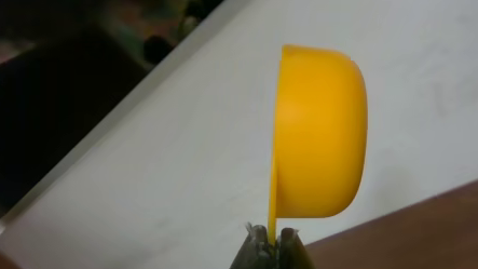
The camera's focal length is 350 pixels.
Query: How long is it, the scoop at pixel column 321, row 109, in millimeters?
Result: Based on the photo, the length of the scoop at pixel column 321, row 109 is estimated at 51 mm.
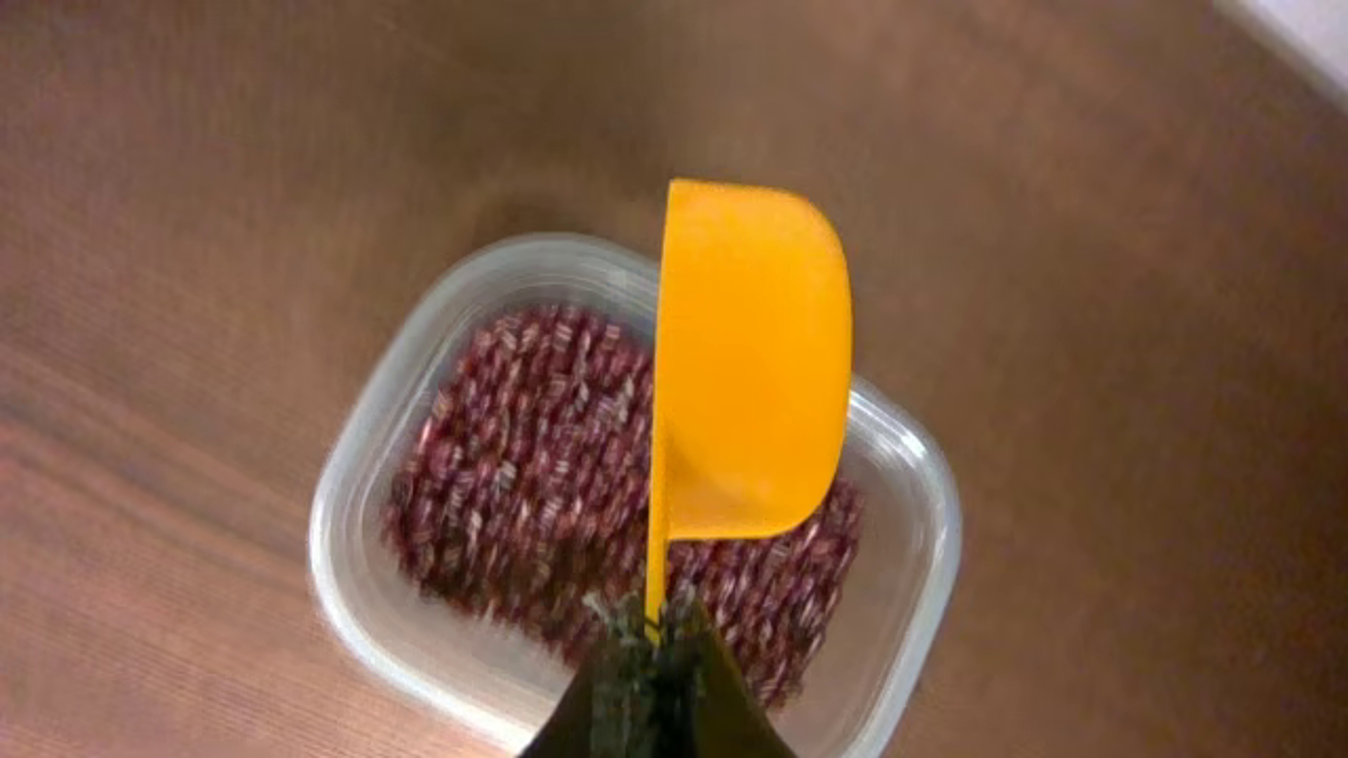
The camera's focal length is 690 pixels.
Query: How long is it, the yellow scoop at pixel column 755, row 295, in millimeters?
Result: Based on the photo, the length of the yellow scoop at pixel column 755, row 295 is estimated at 56 mm.
